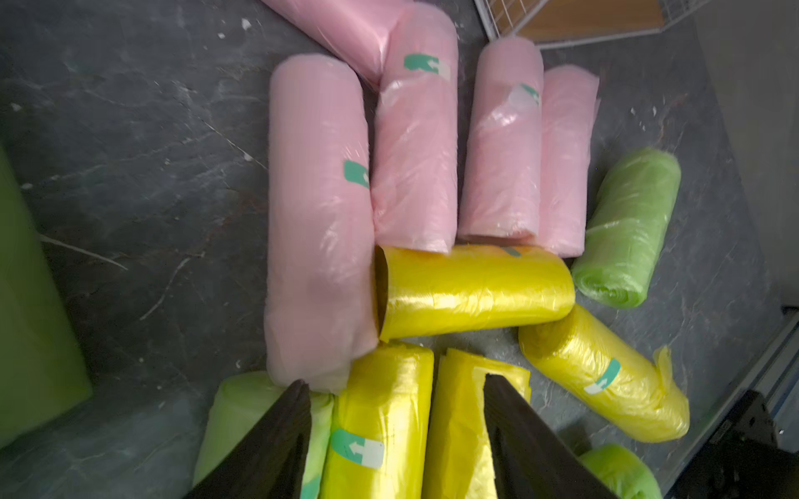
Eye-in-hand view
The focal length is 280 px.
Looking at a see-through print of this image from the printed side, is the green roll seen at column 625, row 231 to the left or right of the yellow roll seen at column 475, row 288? right
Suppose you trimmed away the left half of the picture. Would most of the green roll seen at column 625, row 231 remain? yes
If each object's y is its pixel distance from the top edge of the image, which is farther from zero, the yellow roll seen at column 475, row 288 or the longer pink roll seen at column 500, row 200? the yellow roll
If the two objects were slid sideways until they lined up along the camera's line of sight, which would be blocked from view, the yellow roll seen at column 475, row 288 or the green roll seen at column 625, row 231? the green roll
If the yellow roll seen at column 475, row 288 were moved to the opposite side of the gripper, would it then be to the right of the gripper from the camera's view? no
